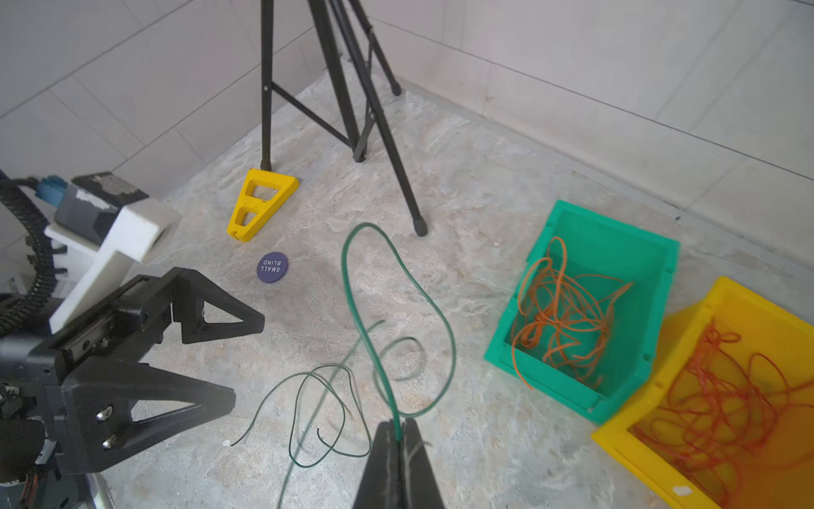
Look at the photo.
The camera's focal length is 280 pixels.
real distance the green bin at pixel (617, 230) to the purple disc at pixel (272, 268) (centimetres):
44.9
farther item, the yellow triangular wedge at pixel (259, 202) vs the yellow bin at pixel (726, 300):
yellow triangular wedge
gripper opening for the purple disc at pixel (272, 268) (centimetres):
5.1
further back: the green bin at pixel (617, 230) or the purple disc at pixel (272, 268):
purple disc
